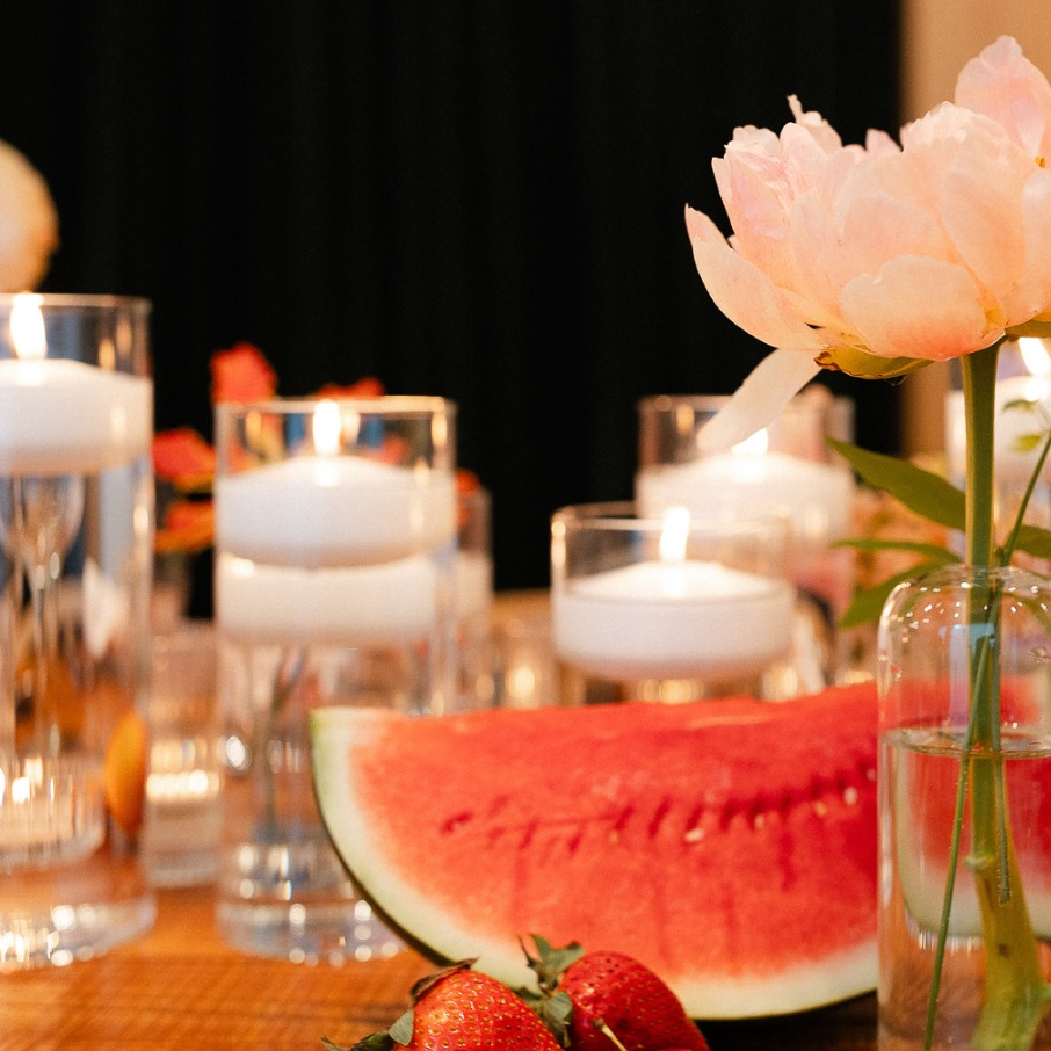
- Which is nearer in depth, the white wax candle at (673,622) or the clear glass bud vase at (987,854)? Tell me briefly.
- The closer one is the clear glass bud vase.
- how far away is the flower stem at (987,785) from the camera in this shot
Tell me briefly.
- It's roughly 0.708 m from the lens.
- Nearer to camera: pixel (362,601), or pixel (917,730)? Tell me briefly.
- Pixel (917,730).
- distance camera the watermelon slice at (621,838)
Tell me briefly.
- The camera is 0.808 m from the watermelon slice at (621,838).
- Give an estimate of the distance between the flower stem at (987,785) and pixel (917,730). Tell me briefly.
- My estimate is 0.022 m.
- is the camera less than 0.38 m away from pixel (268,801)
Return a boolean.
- false
